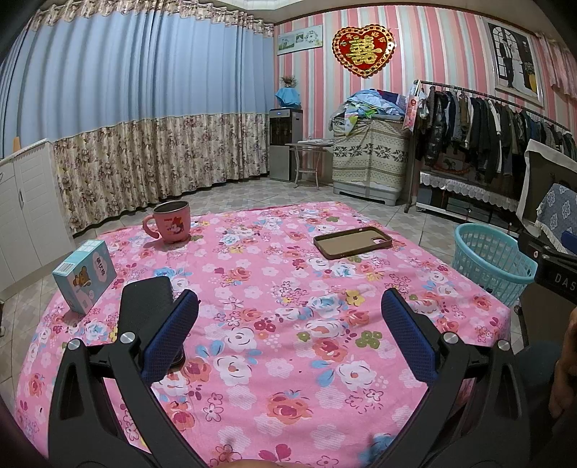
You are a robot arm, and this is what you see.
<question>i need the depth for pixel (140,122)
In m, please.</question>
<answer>1.669m.</answer>
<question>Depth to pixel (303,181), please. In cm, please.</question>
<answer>284.6cm.</answer>
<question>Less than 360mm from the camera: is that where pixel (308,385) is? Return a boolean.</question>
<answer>True</answer>
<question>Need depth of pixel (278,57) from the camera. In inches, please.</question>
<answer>103.5in.</answer>
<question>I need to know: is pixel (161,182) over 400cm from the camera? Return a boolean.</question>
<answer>False</answer>
